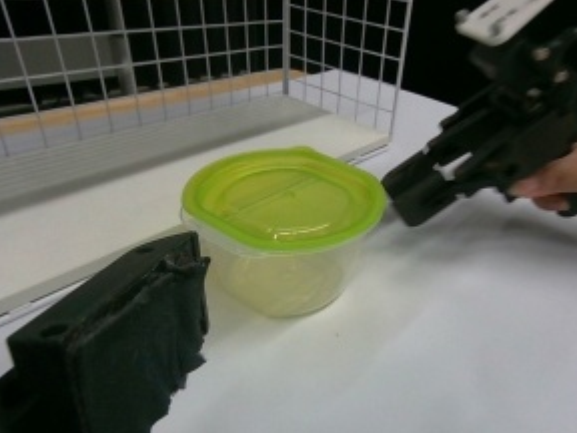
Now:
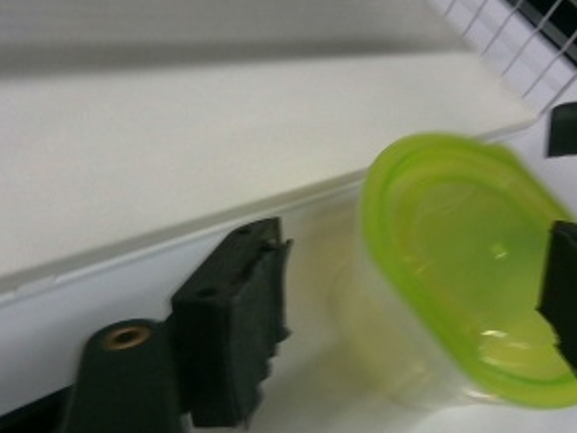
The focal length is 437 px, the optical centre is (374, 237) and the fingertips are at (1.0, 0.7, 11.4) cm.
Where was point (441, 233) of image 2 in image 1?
[248, 197]
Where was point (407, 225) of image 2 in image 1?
[222, 197]
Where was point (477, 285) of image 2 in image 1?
[275, 212]
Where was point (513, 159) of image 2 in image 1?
[308, 150]
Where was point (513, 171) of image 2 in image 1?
[307, 157]
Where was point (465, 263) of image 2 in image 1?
[265, 206]
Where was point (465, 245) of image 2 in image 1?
[266, 199]
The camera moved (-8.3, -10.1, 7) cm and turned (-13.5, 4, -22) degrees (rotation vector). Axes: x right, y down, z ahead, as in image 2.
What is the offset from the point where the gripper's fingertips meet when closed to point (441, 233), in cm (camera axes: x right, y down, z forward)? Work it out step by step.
In image 1: (248, 197)
Lens distortion: small
Without the rotation = (248, 197) rotated by (13.5, -4, 22) degrees = (253, 33)
Shift in y = 33 − 233 = -200 px
Pixels from centre = 33 − 237 = -204 px
Depth = (focal length × move down − pixels from centre × move ahead) ÷ shift = (437 × (-10.1) − (-204) × 7) ÷ (-200) = (-4413.7 − (-1428)) ÷ (-200) = -2985.7 ÷ (-200) = 14.9 cm
Right of the camera = (x − centre x) × depth ÷ focal length = (441 − 374) × 14.9 ÷ 437 = 2.3 cm
Down from the camera = (y − centre y) × depth ÷ focal length = (233 − 237) × 14.9 ÷ 437 = -0.1 cm
Offset = (right, down, depth) − fingertips = (2.3, -0.1, 14.9) − (1.0, 0.7, 11.4) = (1.3, -0.8, 3.5) cm
Between the fingers? no
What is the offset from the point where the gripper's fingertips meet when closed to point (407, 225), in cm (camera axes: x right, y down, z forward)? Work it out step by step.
In image 1: (222, 197)
Lens distortion: small
Without the rotation = (222, 197) rotated by (13.5, -4, 22) degrees = (225, 22)
Shift in y = 22 − 225 = -203 px
Pixels from centre = 22 − 237 = -215 px
Depth = (focal length × move down − pixels from centre × move ahead) ÷ shift = (437 × (-10.1) − (-215) × 7) ÷ (-203) = (-4413.7 − (-1505)) ÷ (-203) = -2908.7 ÷ (-203) = 14.3 cm
Right of the camera = (x − centre x) × depth ÷ focal length = (407 − 374) × 14.3 ÷ 437 = 1.1 cm
Down from the camera = (y − centre y) × depth ÷ focal length = (225 − 237) × 14.3 ÷ 437 = -0.4 cm
Offset = (right, down, depth) − fingertips = (1.1, -0.4, 14.3) − (1.0, 0.7, 11.4) = (0.1, -1.1, 2.9) cm
Between the fingers? no
